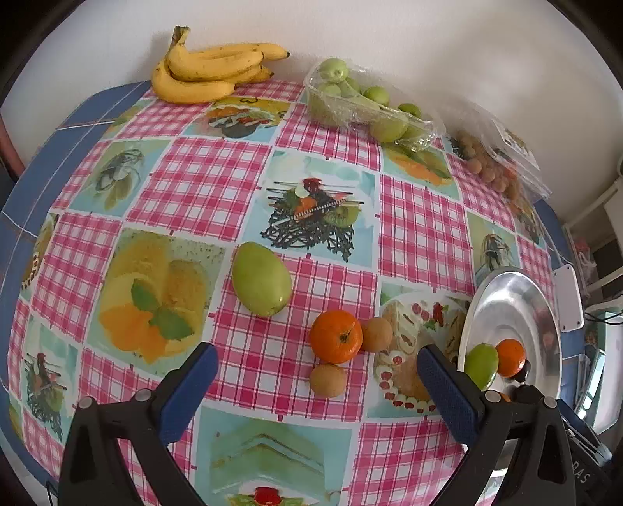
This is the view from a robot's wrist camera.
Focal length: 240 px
Edge to edge, how wide is the green fruit @ x=263, y=281 in centimeters? No need to be exact. Answer in JSON. Answer: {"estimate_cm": 5}
Would a ruler show the orange @ x=336, y=338 as wider than 7 centimeters? Answer in JSON. Answer: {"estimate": false}
What distance is there between the steel bowl @ x=509, y=306 and the orange @ x=336, y=338 in centimeters? No need to be exact. Answer in JSON. Answer: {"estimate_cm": 24}
